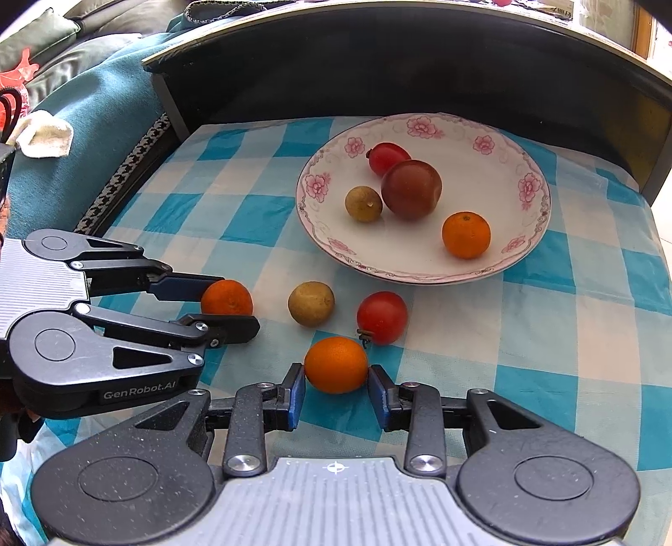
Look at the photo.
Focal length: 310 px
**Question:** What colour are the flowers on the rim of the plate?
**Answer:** The flowers on the rim are pink.

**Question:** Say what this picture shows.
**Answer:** Two black robot grippers are picking up small orange fruits on a checked tablecloth, with a flower-patterned plate of small round produce behind them.

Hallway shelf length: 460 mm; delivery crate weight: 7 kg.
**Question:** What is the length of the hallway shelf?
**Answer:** The hallway shelf is 460 mm long.

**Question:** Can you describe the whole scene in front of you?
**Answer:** I see a table covered with a checked cloth, where a plate with a floral rim holds several small round fruits or vegetables. More of them are on the cloth in front of the plate, and two black grippers each have an orange one between their fingers. Behind the table are a black chair back and, to the left, cushions and a teal cloth.

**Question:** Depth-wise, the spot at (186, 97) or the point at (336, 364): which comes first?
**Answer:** the point at (336, 364)

